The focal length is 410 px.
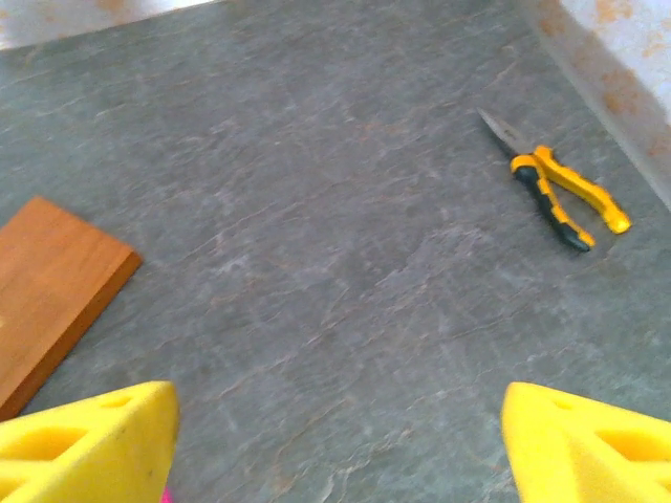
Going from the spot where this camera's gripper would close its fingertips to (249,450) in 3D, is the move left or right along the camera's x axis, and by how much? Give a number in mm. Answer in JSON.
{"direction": "left", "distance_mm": 61}

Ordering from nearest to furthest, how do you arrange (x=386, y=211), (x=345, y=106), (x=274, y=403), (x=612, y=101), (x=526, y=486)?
(x=526, y=486) < (x=274, y=403) < (x=386, y=211) < (x=345, y=106) < (x=612, y=101)

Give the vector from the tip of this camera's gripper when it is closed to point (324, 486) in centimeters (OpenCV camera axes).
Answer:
(-1.0, 11.6, 16.5)

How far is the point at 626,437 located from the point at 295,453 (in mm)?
236

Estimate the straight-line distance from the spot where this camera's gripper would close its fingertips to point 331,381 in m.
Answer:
0.203

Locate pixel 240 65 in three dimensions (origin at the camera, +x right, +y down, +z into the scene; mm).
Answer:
(-109, -202, 450)

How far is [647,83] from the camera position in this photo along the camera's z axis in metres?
0.395

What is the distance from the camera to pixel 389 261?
327mm

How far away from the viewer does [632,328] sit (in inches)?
11.41

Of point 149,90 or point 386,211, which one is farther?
point 149,90

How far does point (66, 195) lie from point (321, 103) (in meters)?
0.260

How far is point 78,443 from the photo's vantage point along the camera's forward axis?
6.5 cm

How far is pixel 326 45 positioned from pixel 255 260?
0.885ft

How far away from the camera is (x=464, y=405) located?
0.901 ft

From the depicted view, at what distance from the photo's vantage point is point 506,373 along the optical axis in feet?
0.924

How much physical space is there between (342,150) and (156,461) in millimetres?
331

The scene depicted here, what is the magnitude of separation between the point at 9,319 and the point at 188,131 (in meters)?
0.221

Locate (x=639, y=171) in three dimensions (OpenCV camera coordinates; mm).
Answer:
(257, -66, 348)

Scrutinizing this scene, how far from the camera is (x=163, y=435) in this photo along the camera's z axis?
87 mm

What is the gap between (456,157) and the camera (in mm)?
370

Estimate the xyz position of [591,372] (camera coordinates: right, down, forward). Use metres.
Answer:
(0.173, 0.085, 0.278)

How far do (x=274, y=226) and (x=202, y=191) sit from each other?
0.080 metres

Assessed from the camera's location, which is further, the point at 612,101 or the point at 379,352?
the point at 612,101

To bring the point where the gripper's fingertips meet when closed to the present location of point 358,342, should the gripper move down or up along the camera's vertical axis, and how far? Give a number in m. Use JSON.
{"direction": "down", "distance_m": 0.033}

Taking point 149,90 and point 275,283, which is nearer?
point 275,283

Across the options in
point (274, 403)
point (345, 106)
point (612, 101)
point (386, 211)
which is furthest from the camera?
point (612, 101)

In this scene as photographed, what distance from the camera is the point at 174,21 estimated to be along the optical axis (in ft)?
1.633
